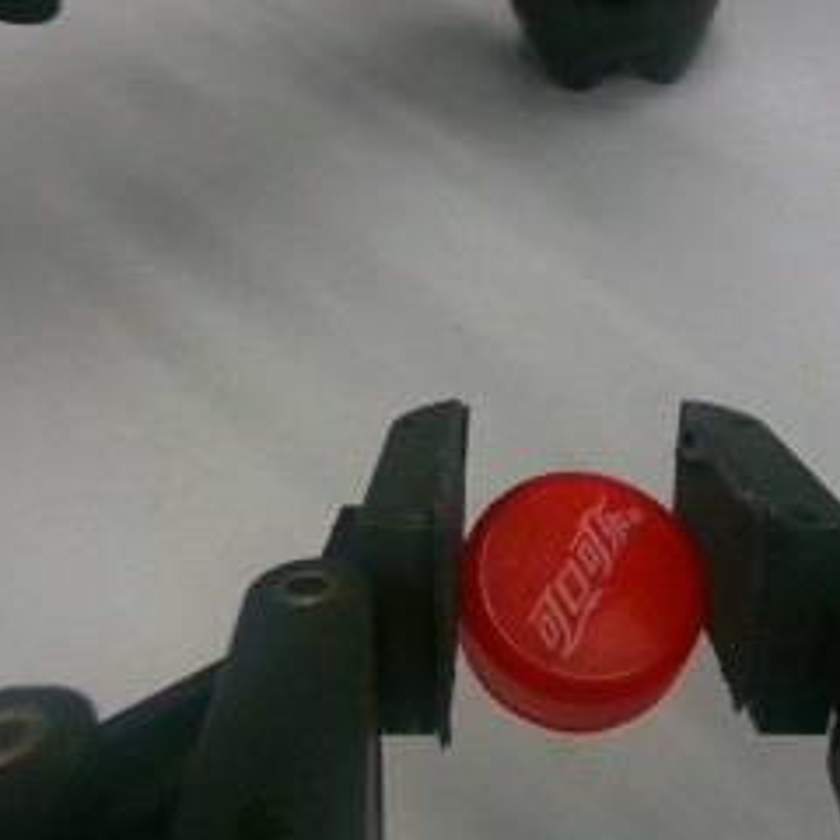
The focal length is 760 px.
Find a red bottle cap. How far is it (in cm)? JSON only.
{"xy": [579, 596], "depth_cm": 8.3}
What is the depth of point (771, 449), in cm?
8.7
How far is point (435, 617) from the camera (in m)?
0.075
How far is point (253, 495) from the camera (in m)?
0.174
